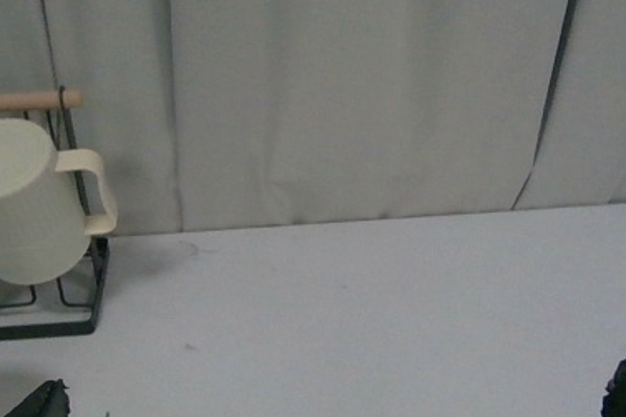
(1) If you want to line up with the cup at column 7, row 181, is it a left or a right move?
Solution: left
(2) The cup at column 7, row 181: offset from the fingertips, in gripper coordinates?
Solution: left 6.6 in / down 4.4 in / forward 12.0 in
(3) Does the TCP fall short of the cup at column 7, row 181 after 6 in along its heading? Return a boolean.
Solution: true
